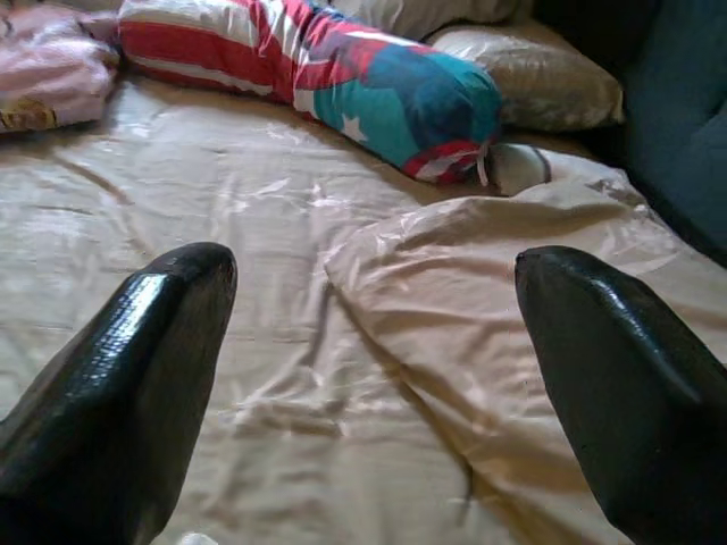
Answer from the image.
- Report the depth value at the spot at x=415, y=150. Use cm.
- Looks like 74.5cm.
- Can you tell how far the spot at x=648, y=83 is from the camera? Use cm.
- It's 86.1cm away.
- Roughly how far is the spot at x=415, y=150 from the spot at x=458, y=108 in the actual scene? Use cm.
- Around 9.3cm.
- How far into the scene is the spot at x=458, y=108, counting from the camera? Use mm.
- I'd say 699mm.
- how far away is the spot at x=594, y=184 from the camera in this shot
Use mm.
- Around 783mm.
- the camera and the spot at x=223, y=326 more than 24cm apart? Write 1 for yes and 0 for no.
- 0
